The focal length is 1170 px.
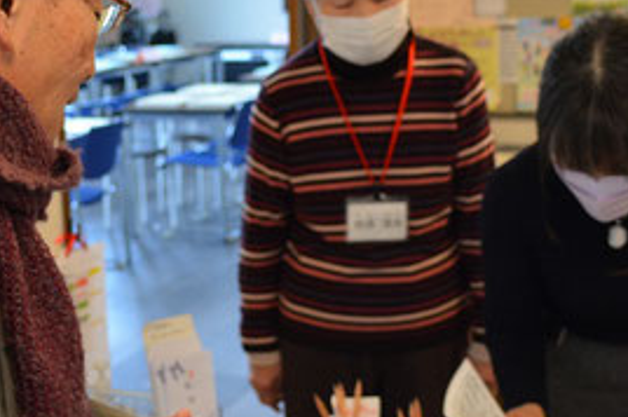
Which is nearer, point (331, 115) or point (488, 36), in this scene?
point (331, 115)

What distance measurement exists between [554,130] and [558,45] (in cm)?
12

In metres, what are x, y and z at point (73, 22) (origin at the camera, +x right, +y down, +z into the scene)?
(-0.20, -0.15, 0.94)

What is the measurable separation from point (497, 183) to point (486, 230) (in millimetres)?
78

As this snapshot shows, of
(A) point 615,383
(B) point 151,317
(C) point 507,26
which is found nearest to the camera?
(A) point 615,383

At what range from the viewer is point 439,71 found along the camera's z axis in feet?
7.70

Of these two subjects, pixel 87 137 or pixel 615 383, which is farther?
pixel 87 137

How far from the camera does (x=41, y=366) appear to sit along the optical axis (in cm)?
86

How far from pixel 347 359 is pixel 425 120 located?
494 millimetres

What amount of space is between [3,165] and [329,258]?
1525 millimetres

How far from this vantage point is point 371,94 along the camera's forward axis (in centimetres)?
232

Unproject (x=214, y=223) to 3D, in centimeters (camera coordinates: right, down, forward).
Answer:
(-65, 10, 759)

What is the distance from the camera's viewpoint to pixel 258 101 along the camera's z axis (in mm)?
2383

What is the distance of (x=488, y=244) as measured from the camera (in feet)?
6.27

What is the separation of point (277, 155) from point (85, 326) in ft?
1.69

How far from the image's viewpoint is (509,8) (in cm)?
416

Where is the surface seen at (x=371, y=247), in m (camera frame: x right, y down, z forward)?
(0.11, 0.08, 2.32)

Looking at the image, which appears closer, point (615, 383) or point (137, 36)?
point (615, 383)

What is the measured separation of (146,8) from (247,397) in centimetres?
738

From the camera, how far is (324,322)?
2.34 metres

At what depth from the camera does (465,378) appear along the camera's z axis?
161cm

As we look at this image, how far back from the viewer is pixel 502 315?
1899 mm

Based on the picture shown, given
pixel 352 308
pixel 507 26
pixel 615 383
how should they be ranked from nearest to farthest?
1. pixel 615 383
2. pixel 352 308
3. pixel 507 26
